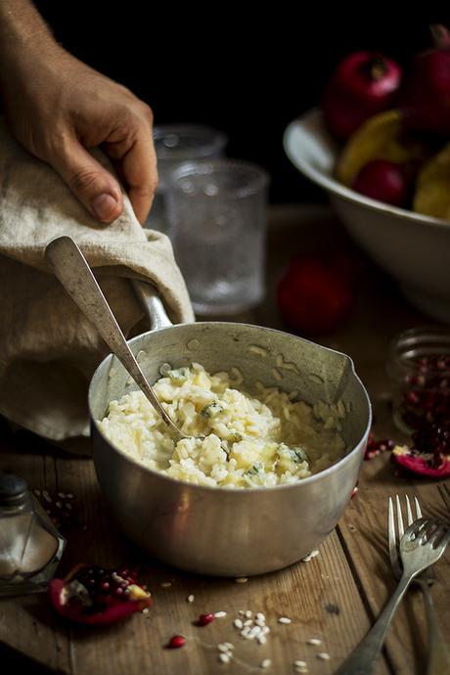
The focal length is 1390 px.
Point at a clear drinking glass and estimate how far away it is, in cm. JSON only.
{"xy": [220, 233], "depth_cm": 107.6}
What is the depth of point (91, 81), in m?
0.860
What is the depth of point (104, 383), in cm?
77.7
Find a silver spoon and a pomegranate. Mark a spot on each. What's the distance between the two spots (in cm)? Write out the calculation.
Silver spoon: at (98, 311), depth ≈ 76.9 cm
Pomegranate: at (98, 595), depth ≈ 71.9 cm
Difference in the image plane ≈ 14.8 cm
Depth difference = 76.9 - 71.9 = 5.0 cm
Straight-line distance = sqrt(difference in the image plane^2 + depth difference^2) = sqrt(14.8^2 + 5.0^2) = 15.6 cm
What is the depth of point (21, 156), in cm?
86.1
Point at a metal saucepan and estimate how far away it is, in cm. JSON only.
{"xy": [228, 510], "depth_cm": 69.5}
